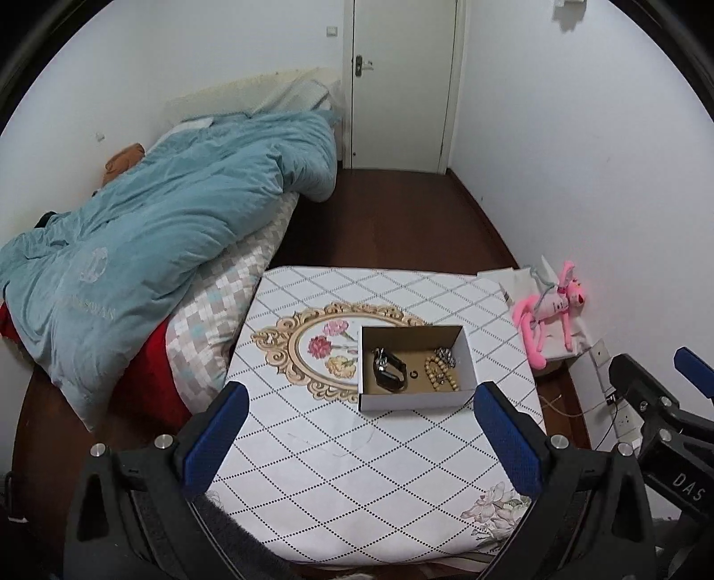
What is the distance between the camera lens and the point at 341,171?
7.211 ft

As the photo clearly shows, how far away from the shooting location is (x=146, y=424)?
2.365 ft

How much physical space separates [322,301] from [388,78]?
2066mm

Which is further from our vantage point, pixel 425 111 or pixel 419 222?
pixel 425 111

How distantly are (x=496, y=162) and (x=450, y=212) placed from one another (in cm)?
50.9

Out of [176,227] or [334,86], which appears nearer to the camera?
[176,227]

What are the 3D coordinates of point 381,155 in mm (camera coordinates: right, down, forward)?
(191, -1285, 2140)

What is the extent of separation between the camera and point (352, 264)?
1.345 m

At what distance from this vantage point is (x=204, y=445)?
0.068 m

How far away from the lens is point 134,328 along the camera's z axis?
37.4 centimetres

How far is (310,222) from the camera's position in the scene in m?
1.599

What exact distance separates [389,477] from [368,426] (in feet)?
0.288

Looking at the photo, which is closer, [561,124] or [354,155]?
[561,124]

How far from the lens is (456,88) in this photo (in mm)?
1612

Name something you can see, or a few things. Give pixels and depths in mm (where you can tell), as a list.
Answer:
- wooden bead bracelet [440, 376]
- white diamond-pattern table [313, 445]: 367 mm
- black watch [389, 374]: 416 mm
- small open cardboard box [415, 398]: 372 mm
- teal duvet [147, 232]: 417 mm
- small ring [413, 374]

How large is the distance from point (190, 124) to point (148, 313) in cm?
202.4

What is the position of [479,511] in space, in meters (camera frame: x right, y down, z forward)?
(0.178, 0.308, 0.289)

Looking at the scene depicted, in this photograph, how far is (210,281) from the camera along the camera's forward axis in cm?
54.5
